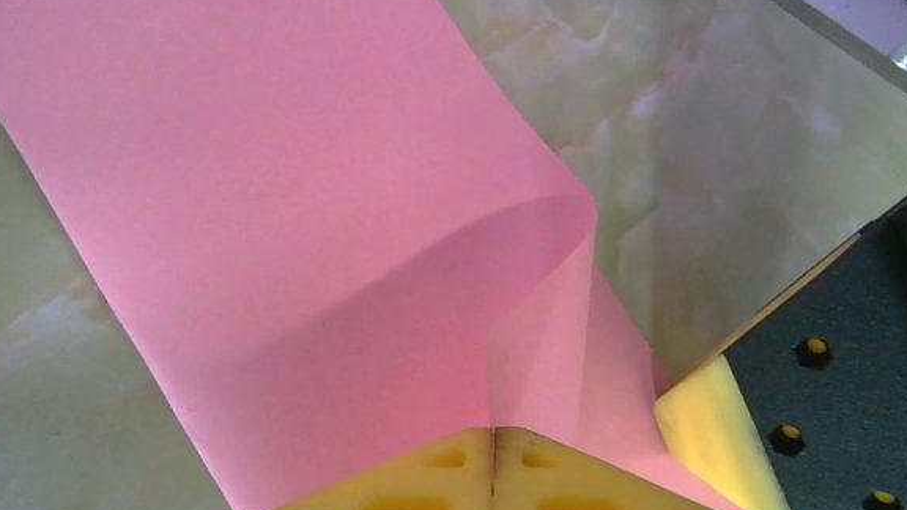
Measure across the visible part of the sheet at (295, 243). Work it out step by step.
Physical span ≈ 10.3 cm
Edges: (132, 341), (516, 111)
Apparent span = √((516 - 132)² + (341 - 111)²) = 448 px
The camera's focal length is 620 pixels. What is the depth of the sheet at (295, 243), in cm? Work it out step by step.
Distance from the camera = focal length × physical span / apparent span = 620 × 10.3 / 448 = 14.3 cm
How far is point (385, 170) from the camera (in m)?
0.14
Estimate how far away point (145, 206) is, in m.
0.12
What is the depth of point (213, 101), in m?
0.14
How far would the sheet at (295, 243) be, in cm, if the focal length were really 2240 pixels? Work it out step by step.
Distance from the camera = focal length × physical span / apparent span = 2240 × 10.3 / 448 = 51.5 cm
